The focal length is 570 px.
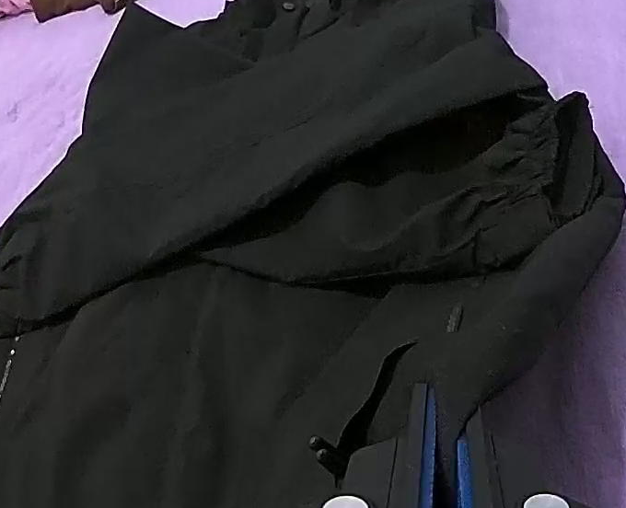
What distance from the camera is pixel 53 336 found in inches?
16.60

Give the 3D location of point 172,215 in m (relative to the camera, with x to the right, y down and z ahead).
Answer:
(-0.106, -0.028, 0.417)

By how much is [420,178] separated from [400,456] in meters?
0.29

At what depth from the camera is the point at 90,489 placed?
0.32m

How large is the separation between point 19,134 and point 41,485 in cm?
62.2

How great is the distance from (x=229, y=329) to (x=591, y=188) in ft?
0.78

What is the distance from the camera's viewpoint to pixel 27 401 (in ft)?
1.29

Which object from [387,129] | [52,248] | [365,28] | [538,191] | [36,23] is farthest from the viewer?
[36,23]

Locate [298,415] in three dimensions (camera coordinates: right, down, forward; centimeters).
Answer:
(-1.0, 8.8, 30.4)

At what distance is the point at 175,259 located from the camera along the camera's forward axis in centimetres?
40.2

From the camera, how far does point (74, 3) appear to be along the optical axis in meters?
1.11

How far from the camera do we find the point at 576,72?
40.2cm

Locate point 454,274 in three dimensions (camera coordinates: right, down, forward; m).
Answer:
(0.082, 0.012, 0.324)

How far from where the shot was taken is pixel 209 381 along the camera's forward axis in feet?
1.12

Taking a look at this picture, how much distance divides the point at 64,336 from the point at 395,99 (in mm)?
299

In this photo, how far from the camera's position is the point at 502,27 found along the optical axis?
49.8 cm

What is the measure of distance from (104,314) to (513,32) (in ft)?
1.41

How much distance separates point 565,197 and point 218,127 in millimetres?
315

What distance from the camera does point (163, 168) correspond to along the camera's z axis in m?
0.48

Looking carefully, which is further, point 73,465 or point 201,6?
point 201,6

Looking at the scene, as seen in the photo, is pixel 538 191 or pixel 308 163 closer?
pixel 538 191

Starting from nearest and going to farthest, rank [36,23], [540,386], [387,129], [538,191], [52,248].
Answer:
[540,386], [538,191], [387,129], [52,248], [36,23]

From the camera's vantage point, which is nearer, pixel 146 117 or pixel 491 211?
pixel 491 211
